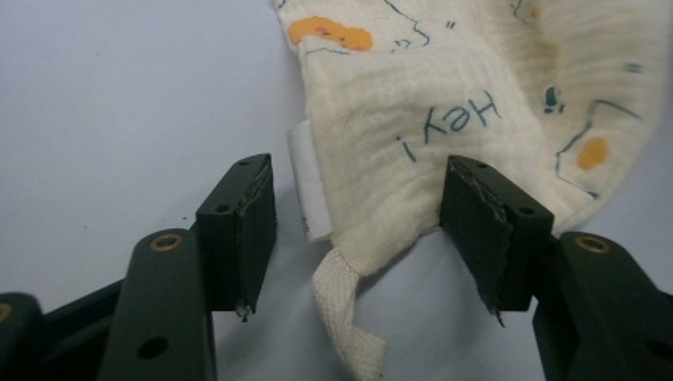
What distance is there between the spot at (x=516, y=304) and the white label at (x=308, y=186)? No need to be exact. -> 5 centimeters
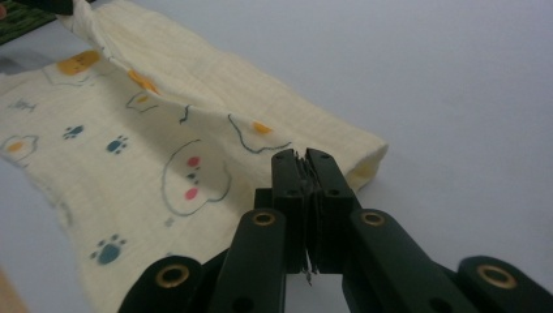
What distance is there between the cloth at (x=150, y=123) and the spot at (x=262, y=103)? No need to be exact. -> 8 centimeters
